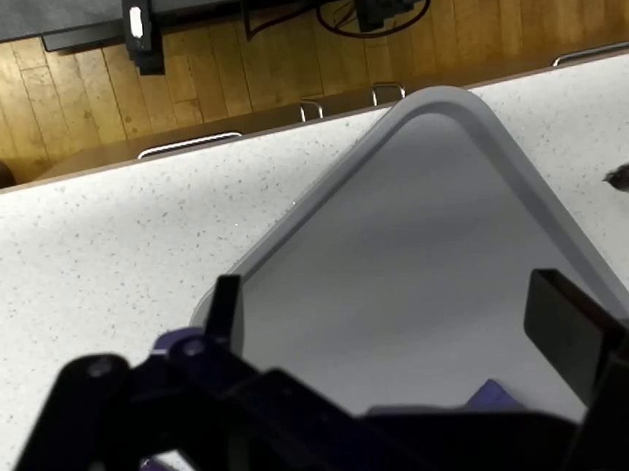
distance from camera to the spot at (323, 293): 43.3 centimeters
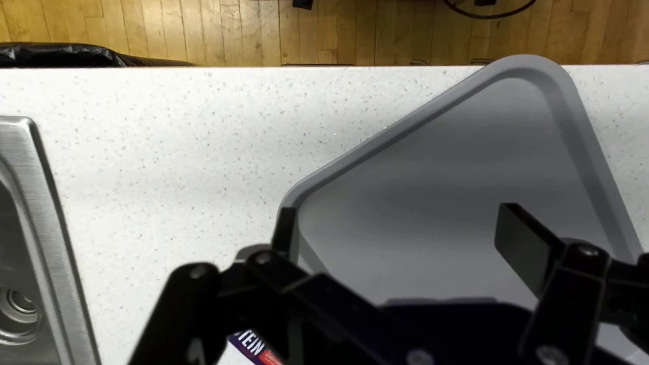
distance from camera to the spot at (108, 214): 37.8 centimeters
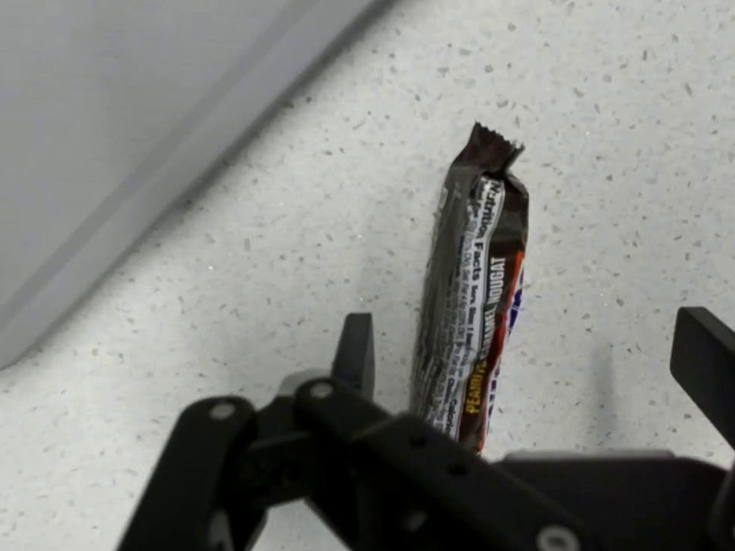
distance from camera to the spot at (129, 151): 20.1 centimeters
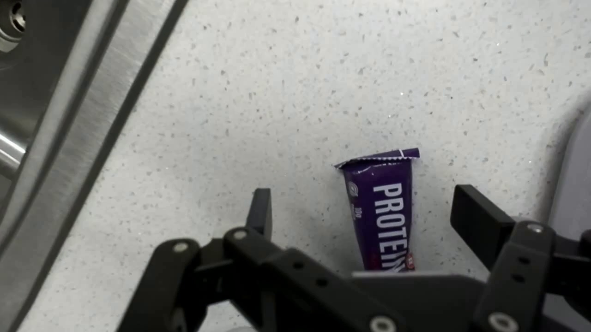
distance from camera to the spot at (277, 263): 9.0 centimeters
